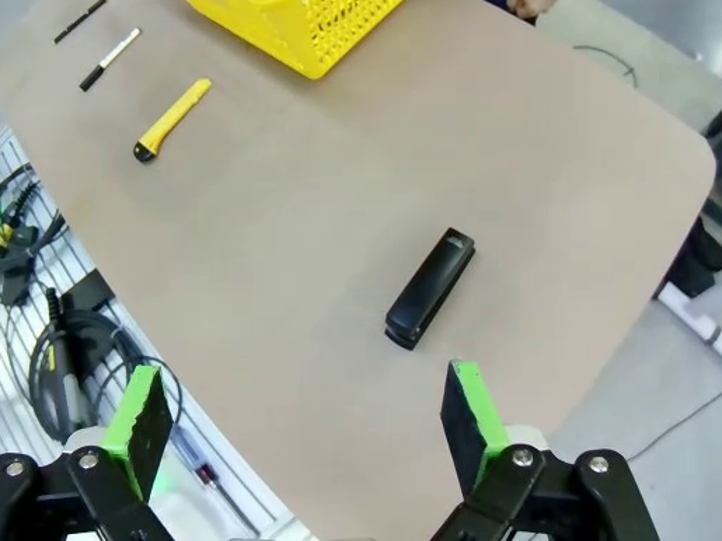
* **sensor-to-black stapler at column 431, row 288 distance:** 43.8 cm
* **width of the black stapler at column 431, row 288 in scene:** 3.4 cm
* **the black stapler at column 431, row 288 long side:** 11.5 cm
